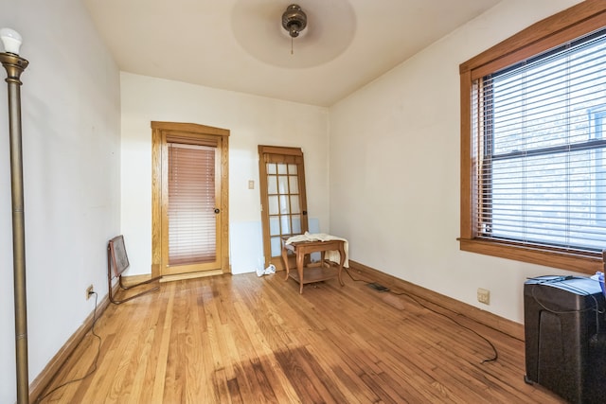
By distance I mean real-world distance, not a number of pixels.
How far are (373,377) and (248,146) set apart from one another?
330 centimetres

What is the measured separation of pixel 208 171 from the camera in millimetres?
3568

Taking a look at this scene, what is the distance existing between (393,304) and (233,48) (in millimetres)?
3241

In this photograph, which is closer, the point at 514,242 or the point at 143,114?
the point at 514,242

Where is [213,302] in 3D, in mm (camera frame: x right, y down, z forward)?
(-984, 1104, 2650)

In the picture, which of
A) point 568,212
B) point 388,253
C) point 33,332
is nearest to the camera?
point 33,332

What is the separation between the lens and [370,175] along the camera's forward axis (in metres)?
3.44

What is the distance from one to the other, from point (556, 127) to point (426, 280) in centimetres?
173

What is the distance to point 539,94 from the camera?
1.83 m

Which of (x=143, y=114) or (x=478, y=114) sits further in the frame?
(x=143, y=114)

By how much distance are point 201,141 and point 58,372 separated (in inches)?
109

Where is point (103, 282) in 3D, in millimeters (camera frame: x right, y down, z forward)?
(-2058, 831, 2488)

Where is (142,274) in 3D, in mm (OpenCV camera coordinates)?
(-2112, 960, 3172)

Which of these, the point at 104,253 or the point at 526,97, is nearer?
the point at 526,97

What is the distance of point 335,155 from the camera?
4242 millimetres

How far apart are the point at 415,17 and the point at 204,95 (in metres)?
2.80

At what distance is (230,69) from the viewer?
10.0 ft

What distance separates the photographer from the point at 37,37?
4.75 ft

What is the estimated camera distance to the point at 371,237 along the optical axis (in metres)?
3.43

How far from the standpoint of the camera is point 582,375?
4.13 feet

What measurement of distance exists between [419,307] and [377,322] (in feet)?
1.97

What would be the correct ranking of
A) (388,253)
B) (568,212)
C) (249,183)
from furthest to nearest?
(249,183) > (388,253) > (568,212)

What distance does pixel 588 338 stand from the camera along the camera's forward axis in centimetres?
127
